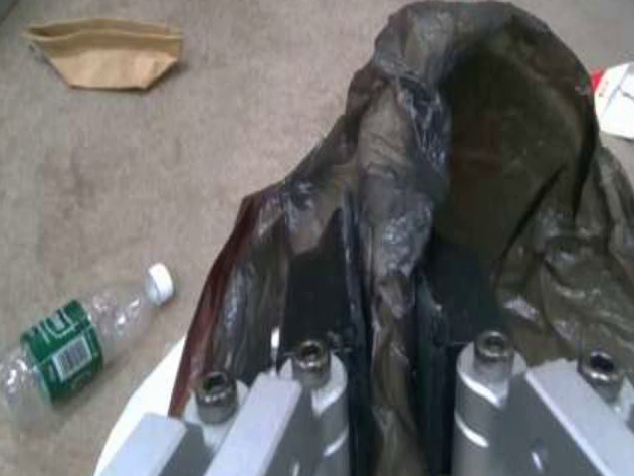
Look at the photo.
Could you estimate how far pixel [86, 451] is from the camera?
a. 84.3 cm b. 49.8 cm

b

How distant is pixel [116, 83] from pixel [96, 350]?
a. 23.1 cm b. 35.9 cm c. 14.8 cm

b

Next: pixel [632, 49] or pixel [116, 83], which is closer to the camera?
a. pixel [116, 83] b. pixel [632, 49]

a

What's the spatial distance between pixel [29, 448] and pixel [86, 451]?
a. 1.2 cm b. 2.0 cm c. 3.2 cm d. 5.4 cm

d

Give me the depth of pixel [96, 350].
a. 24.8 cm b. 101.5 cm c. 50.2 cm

c

